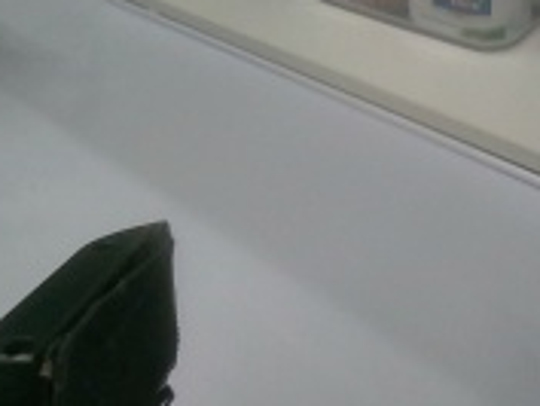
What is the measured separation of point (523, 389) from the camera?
0.177m

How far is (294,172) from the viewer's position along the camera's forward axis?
26.4 cm

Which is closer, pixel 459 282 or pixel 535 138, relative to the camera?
pixel 459 282

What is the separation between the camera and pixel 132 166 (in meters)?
0.287

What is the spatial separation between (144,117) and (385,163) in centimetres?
11.7

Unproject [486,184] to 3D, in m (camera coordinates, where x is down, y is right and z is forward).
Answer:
(-0.007, 0.080, 0.238)

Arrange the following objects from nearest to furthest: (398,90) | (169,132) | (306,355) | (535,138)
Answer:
(306,355)
(535,138)
(398,90)
(169,132)

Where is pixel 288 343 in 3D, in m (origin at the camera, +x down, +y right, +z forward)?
(0.044, 0.006, 0.206)

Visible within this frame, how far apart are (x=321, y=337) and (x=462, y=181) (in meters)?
0.083

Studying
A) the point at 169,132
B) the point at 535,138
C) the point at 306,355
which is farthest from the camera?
the point at 169,132

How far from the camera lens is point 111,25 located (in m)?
0.383

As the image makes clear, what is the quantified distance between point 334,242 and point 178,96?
0.412ft

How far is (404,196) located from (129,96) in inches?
5.94

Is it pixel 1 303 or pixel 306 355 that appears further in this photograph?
pixel 1 303

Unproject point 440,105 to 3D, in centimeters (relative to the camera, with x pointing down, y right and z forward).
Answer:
(-3.8, 6.7, 25.5)

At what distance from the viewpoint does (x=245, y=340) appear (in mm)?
210

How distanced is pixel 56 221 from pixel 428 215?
0.473ft

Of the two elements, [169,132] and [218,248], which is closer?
[218,248]

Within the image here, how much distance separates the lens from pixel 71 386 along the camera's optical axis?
0.209 feet

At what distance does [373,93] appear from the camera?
0.275m

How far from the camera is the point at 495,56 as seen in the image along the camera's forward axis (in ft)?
0.886

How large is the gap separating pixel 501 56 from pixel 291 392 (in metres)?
0.166

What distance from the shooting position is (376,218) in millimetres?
236
